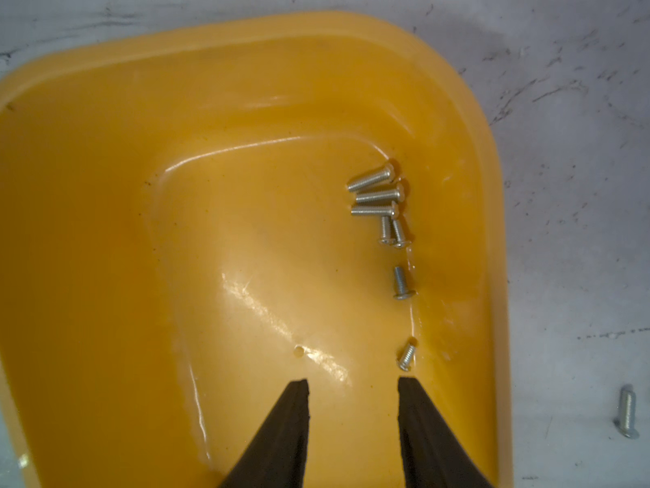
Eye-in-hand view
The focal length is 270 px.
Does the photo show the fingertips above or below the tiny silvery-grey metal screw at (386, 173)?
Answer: below
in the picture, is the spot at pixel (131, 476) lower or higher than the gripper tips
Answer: lower
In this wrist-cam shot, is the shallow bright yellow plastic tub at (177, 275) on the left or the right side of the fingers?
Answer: left
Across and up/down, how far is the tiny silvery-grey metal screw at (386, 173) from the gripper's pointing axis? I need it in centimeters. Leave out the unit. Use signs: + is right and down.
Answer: (1.6, -5.5)
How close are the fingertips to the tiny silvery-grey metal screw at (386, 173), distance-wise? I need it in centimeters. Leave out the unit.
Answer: 9.1
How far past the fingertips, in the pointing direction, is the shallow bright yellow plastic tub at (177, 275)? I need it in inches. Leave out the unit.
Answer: 2.4
